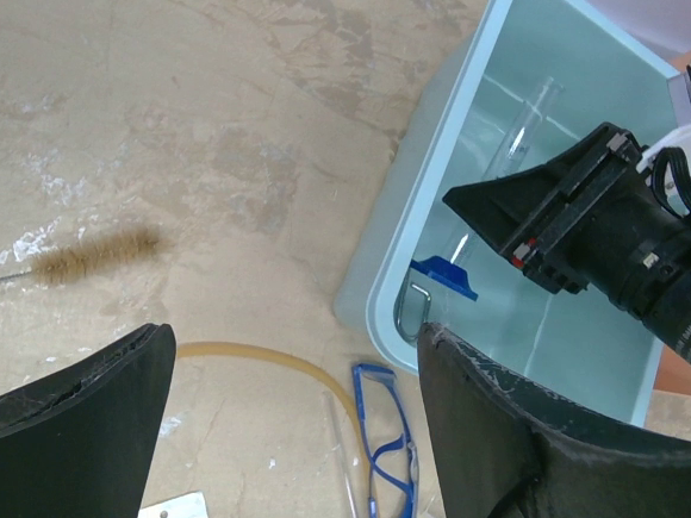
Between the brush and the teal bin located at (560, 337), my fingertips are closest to the brush.
